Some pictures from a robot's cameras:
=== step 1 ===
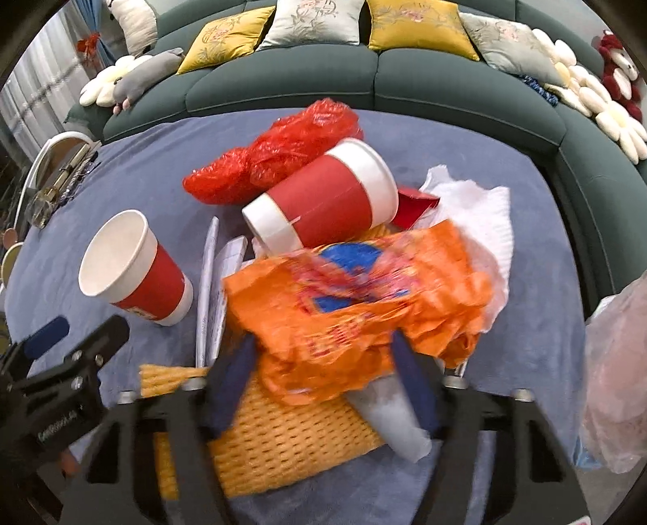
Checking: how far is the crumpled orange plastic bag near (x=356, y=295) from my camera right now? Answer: 4.8 inches
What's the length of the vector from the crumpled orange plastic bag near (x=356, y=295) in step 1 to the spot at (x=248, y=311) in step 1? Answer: 2.0 inches
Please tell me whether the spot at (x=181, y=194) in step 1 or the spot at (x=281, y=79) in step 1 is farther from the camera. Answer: the spot at (x=281, y=79) in step 1
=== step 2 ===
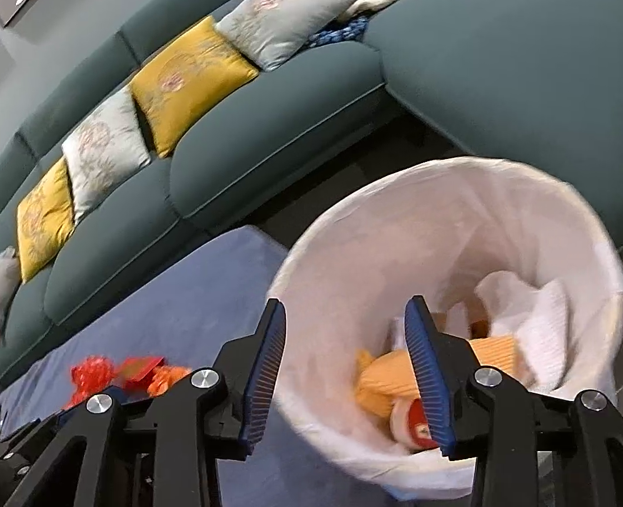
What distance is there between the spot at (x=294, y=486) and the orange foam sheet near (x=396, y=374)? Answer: 5.4 inches
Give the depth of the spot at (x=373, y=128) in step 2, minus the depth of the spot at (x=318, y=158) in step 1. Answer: 32.6 inches
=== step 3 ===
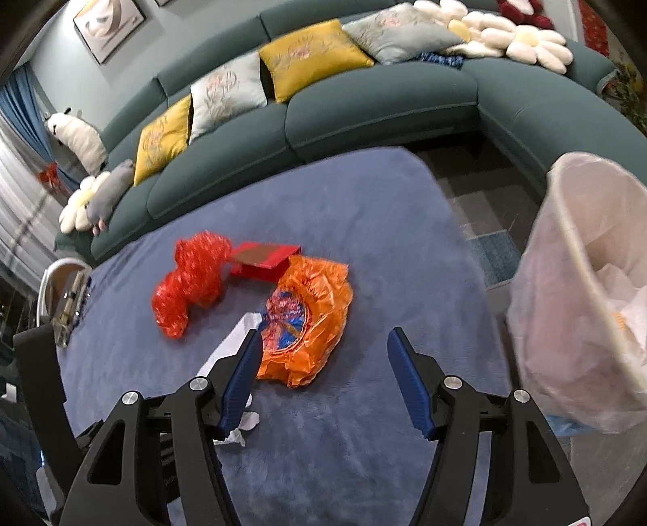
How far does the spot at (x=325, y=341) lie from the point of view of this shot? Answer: 7.8 inches
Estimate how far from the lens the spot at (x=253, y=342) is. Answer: 4.2 inches
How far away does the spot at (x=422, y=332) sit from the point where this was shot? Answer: 7.6 inches
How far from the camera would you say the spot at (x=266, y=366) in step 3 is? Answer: 7.9 inches
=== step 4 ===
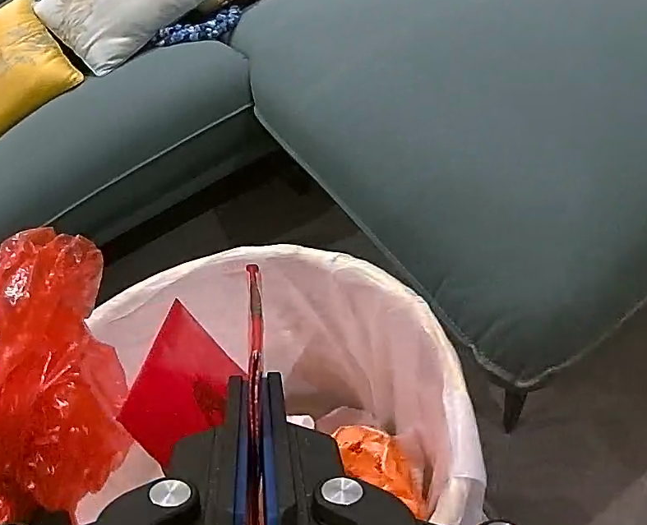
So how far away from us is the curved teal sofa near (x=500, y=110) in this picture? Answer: 22.1 inches
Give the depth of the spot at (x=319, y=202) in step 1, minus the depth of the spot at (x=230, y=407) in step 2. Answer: 2.4 inches
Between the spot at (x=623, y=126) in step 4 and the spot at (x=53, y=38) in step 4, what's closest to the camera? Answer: the spot at (x=623, y=126) in step 4
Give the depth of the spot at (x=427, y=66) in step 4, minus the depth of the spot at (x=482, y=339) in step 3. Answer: 19.4 inches
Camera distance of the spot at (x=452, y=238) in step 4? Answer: 19.6 inches
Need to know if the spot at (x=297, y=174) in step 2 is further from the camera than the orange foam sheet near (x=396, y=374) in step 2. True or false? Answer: true
